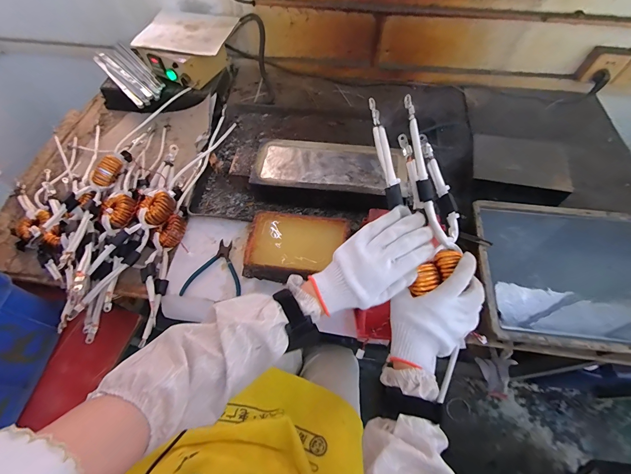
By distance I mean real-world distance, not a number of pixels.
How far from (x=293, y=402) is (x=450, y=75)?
102.5cm

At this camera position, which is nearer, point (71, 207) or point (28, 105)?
point (71, 207)

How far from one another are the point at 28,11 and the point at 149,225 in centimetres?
100.3

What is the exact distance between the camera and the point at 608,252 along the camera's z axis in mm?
623

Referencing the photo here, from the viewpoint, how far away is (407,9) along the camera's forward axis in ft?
2.84

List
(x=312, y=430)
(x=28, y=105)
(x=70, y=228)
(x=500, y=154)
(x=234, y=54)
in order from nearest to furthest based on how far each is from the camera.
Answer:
(x=312, y=430) → (x=70, y=228) → (x=500, y=154) → (x=234, y=54) → (x=28, y=105)

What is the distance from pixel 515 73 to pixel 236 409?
119.0 centimetres

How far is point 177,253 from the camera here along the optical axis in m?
0.68

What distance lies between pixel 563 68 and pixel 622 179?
1.231 feet

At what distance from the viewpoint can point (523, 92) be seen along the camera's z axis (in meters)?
0.96

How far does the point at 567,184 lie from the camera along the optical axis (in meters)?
0.67

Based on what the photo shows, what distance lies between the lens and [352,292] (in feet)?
1.28

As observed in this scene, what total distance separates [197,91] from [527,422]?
1.71m

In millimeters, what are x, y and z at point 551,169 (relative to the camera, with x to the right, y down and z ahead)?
(530, -151, 692)

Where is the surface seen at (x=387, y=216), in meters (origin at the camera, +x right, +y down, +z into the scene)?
(0.095, -0.027, 0.409)

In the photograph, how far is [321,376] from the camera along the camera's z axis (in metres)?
0.64

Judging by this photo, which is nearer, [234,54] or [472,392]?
[234,54]

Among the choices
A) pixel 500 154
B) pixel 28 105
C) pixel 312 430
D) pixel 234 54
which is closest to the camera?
pixel 312 430

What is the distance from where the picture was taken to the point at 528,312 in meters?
0.54

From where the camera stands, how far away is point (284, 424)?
515 millimetres

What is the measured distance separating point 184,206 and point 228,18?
60.1cm

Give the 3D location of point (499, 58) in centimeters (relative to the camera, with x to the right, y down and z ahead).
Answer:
(55.7, -54.2, 93.3)

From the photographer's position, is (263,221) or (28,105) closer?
(263,221)
